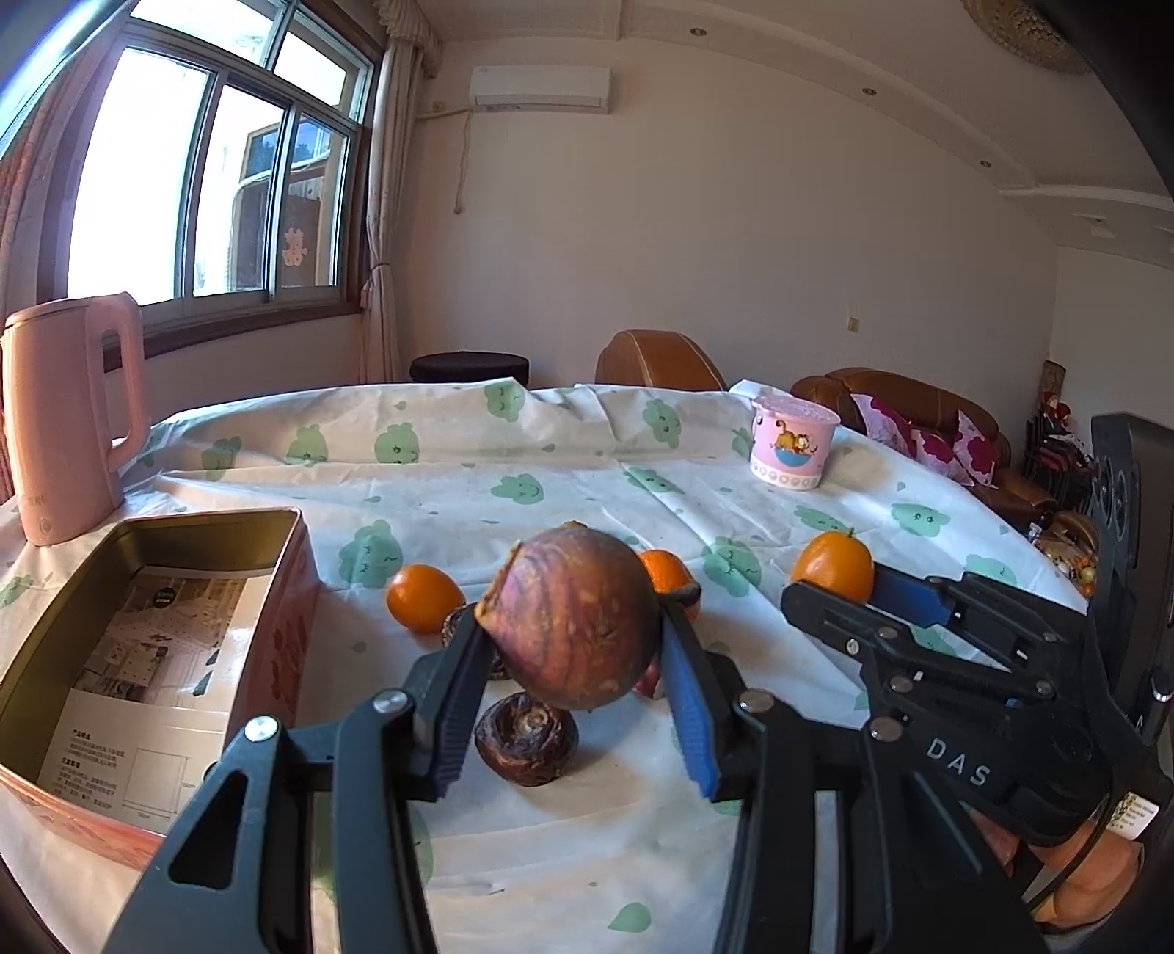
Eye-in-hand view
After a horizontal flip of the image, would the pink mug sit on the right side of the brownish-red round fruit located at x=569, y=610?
no
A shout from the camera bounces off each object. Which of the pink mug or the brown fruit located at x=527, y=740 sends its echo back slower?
the pink mug
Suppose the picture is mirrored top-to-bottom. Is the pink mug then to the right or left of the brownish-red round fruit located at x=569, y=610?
right
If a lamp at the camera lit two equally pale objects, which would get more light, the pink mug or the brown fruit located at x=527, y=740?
the brown fruit
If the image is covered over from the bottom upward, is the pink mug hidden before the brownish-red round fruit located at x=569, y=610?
no
